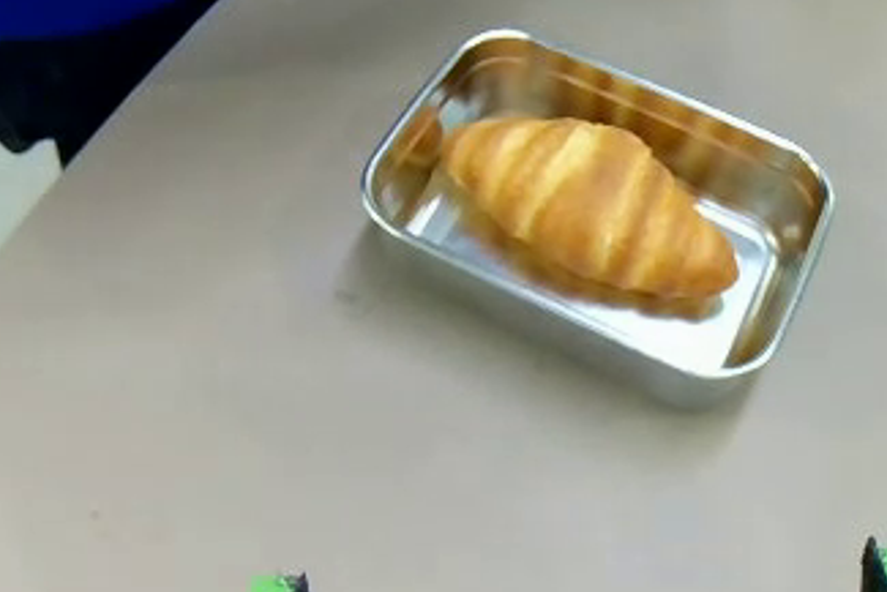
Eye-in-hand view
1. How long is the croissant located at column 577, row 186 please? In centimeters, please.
14.3 cm
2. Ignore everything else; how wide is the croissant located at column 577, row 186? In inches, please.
2.7 in
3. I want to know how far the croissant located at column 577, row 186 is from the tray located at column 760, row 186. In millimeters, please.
88 mm
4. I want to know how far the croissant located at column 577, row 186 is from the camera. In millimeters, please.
429 mm
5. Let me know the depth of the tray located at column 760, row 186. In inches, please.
17.8 in
